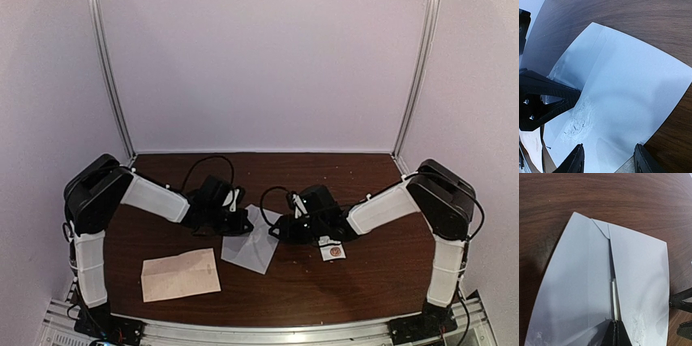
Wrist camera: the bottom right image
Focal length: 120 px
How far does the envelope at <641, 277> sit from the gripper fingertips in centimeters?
5.1 centimeters
